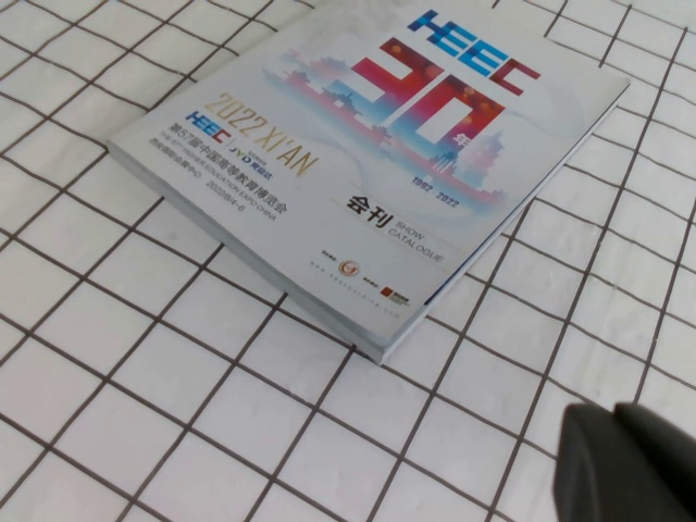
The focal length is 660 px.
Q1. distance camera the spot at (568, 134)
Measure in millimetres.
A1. 452 mm

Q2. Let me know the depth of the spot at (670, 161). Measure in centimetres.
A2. 46.1 cm

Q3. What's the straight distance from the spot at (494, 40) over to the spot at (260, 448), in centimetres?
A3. 35.1 cm

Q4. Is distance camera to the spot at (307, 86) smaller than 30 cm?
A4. no

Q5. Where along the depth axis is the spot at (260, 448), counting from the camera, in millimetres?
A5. 319 mm

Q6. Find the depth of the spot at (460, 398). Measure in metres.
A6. 0.346 m

